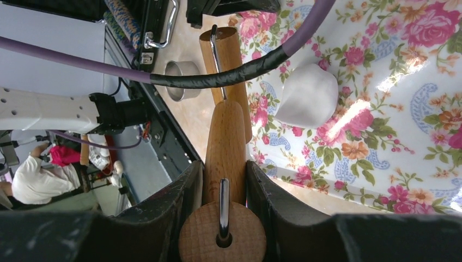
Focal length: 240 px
Question: In the horizontal range covered by the white dough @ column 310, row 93 and the wooden roller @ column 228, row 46, is the white dough at the left or right end?
Answer: Right.

Question: If a cloth were dragged sideways across the view toward the left, which would be the final one it met, the wooden roller or the white dough?
Answer: The wooden roller.

